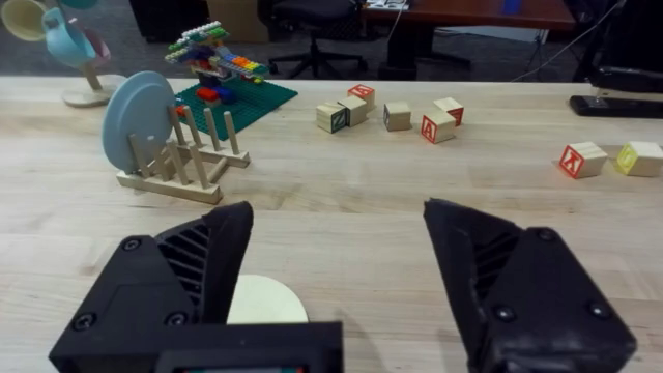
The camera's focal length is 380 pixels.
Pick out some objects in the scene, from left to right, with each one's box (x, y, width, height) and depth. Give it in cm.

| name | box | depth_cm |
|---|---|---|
| light blue mug | [41, 7, 55, 60] | 51.4 |
| light blue plate | [102, 71, 73, 102] | 39.4 |
| wooden mug stand | [117, 106, 134, 98] | 42.1 |
| colorful lego structure | [165, 22, 132, 118] | 62.5 |
| green lego baseplate | [175, 79, 123, 61] | 58.0 |
| cream round plate | [227, 275, 82, 49] | 31.6 |
| wooden alphabet block | [316, 103, 32, 30] | 50.1 |
| wooden alphabet block | [338, 95, 30, 31] | 51.6 |
| wooden alphabet block | [348, 84, 27, 27] | 54.1 |
| wooden alphabet block | [383, 102, 28, 30] | 50.3 |
| wooden alphabet block | [421, 111, 35, 33] | 47.6 |
| wooden alphabet block | [434, 97, 30, 29] | 51.0 |
| wooden alphabet block | [559, 142, 49, 36] | 42.5 |
| wooden alphabet block | [616, 141, 47, 36] | 42.3 |

